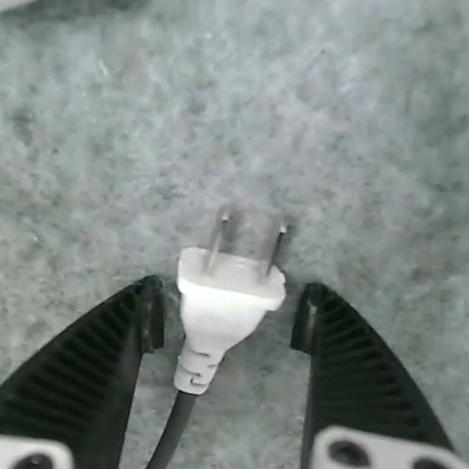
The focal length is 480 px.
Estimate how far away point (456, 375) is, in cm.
12.7
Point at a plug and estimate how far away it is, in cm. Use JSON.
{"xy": [228, 290], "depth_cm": 10.6}
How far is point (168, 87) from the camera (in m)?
0.097
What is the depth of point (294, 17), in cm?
9.0
